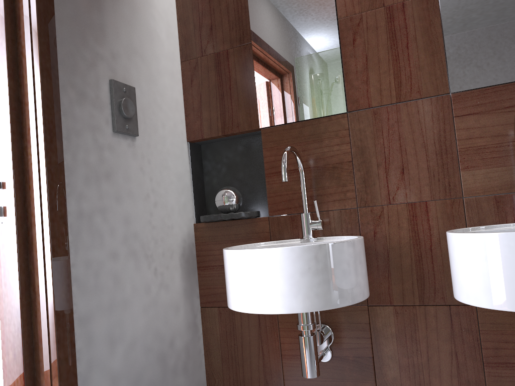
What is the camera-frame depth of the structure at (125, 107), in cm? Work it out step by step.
Opposite edges: (122, 82), (125, 134)
True size parallel to the image plane ≈ 16.4 cm
Size in the image = √((125 - 122)² + (134 - 82)²) = 52 px
Focal length ≈ 450 px
Distance from the camera = focal length · true size / size in the image = 450 · 16.4 / 52 = 141.9 cm
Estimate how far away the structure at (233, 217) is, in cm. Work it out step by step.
Opposite edges: (200, 219), (259, 213)
True size parallel to the image plane ≈ 22.2 cm
Size in the image = √((259 - 200)² + (219 - 213)²) = 59 px
Distance from the camera = focal length · true size / size in the image = 450 · 22.2 / 59 = 169.3 cm
